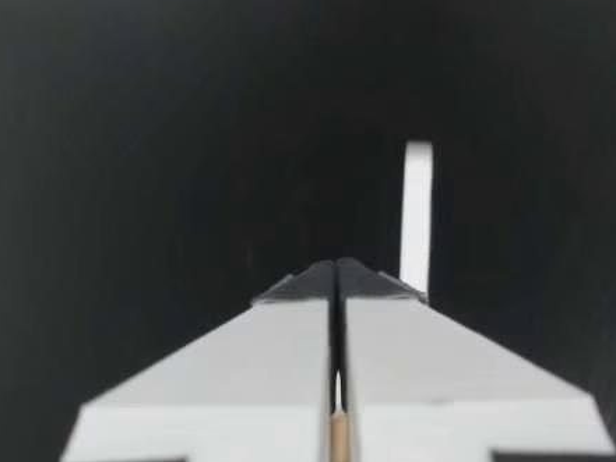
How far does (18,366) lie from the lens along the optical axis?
277 mm

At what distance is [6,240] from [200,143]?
6.9 centimetres

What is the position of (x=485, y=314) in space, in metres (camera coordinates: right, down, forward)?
(0.055, 0.026, 0.277)

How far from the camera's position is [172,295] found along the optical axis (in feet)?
0.926

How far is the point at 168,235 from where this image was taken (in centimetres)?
28.8

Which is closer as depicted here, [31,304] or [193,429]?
[193,429]

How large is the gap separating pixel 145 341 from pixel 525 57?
0.519ft

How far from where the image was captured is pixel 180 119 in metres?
0.299

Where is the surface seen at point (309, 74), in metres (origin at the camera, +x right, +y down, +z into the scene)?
(0.001, -0.053, 0.304)

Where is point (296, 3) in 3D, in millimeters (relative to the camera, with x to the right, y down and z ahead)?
(-4, -80, 314)

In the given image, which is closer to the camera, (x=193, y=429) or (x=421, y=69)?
(x=193, y=429)

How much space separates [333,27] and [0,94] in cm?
11.5

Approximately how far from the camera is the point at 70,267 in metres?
0.286

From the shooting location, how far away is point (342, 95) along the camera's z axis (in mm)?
300

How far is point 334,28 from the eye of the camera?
0.310m

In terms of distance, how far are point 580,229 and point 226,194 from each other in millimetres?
114

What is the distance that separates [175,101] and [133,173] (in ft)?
0.095

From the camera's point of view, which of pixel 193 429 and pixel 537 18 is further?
pixel 537 18

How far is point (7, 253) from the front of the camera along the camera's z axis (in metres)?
0.288

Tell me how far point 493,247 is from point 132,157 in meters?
0.121

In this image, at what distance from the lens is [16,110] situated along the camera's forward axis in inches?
11.90
